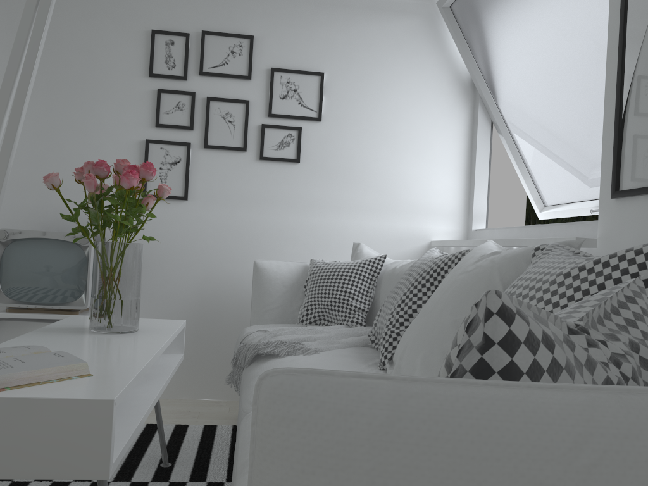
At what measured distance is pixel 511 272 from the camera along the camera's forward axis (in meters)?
1.44

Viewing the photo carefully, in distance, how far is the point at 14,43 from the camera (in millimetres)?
478

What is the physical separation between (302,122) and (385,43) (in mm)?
643

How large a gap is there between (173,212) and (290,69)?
1.00m

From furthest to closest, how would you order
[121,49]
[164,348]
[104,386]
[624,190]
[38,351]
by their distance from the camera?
[121,49] > [164,348] > [624,190] > [38,351] > [104,386]

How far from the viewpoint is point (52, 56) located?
291 centimetres

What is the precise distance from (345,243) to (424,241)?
45cm

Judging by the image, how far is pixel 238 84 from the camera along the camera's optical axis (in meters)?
3.03

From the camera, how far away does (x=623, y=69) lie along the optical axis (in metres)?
1.65

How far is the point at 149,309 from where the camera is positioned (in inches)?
117

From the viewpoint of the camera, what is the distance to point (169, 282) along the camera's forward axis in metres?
2.98

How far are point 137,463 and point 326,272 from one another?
3.66ft

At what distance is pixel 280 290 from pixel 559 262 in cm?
175

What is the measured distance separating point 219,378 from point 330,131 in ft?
4.81

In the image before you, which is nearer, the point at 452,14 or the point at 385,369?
the point at 385,369

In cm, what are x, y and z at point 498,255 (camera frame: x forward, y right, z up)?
(154, 48, -3)

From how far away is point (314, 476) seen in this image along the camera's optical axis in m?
0.30

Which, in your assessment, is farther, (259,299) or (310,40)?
(310,40)

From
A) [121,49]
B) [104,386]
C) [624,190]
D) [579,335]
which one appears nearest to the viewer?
[579,335]

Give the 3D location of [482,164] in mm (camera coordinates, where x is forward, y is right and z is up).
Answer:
(3125, 883, 439)

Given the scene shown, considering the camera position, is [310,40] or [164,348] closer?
[164,348]

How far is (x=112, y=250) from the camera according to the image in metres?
1.87

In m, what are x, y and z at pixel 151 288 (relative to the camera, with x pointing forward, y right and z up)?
(2.96, -0.91, -0.24)
